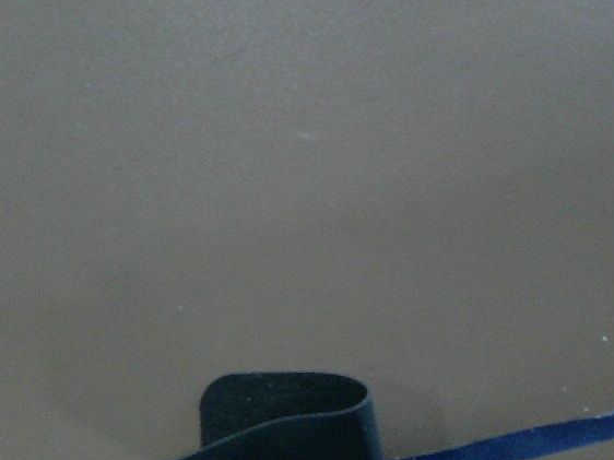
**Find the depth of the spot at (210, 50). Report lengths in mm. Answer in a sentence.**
From the lens, the spot at (210, 50) is about 146 mm away.

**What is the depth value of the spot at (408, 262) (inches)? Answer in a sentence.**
Relative to the camera, the spot at (408, 262) sits at a depth of 6.1 in.

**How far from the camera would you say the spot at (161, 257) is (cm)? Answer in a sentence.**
Along the camera's viewing axis, the spot at (161, 257) is 15.5 cm out.

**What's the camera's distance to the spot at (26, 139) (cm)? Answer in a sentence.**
The z-distance from the camera to the spot at (26, 139) is 14.9 cm.

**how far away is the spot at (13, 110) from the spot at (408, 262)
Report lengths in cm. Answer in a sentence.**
The real-world distance between the spot at (408, 262) and the spot at (13, 110) is approximately 12.7 cm.

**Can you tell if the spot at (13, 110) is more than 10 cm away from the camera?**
Yes.

